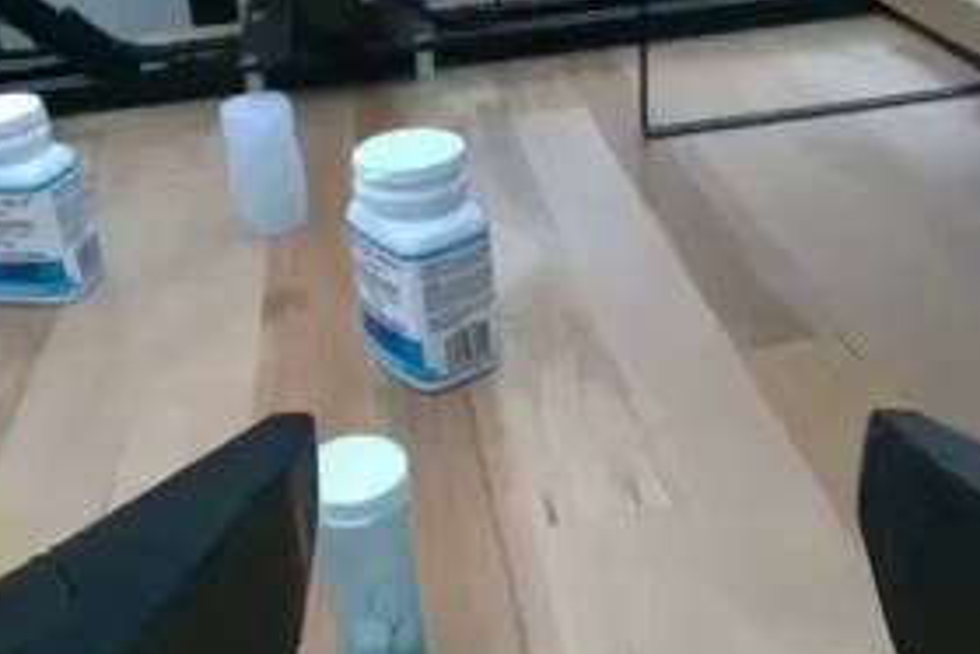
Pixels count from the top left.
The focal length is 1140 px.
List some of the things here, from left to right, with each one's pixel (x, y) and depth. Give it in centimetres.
- translucent white plastic bottle: [260, 134]; 52.0 cm
- white pill bottle: [421, 239]; 38.4 cm

